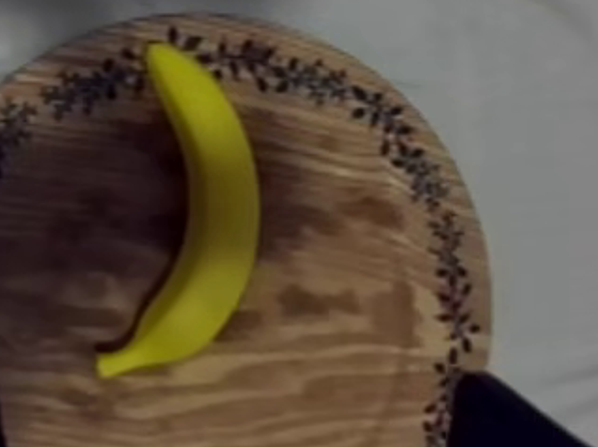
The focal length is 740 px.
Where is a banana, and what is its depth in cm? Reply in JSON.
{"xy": [188, 310], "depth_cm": 31.6}
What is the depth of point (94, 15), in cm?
31.9
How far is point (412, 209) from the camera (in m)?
0.366
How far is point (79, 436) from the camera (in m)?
0.330
